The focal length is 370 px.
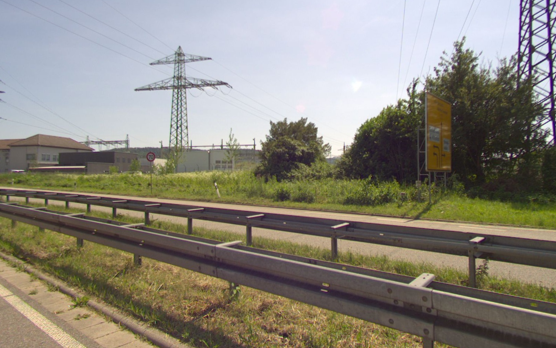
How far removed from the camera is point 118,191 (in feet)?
110

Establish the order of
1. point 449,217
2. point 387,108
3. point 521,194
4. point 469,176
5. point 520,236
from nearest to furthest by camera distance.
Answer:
point 520,236 < point 449,217 < point 521,194 < point 469,176 < point 387,108

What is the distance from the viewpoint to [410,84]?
2335 centimetres

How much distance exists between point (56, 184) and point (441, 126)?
4399cm

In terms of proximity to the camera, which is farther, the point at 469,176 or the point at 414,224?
the point at 469,176

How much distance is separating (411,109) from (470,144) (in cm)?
411

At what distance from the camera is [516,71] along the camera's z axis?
21420 mm

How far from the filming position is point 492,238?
9.76 meters

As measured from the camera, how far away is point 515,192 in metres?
19.6

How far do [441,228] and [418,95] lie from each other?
1279 cm

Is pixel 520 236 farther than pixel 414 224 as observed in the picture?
No

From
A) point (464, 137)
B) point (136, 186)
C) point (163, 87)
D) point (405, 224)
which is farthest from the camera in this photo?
point (163, 87)

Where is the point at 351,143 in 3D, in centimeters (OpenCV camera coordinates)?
(575, -229, 2871)

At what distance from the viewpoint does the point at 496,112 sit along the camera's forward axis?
20.7 metres

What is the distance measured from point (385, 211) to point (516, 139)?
11.0 metres

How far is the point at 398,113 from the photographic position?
944 inches

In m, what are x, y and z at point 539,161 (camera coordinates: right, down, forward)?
(14.48, -0.70, 20.43)

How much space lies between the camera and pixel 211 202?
23141 millimetres

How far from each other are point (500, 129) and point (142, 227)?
1950 centimetres

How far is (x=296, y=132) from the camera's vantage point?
118ft

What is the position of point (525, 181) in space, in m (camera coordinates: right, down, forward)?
(13.41, 0.42, 20.03)

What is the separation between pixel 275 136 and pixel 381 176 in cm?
1385

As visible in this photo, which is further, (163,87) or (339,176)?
(163,87)
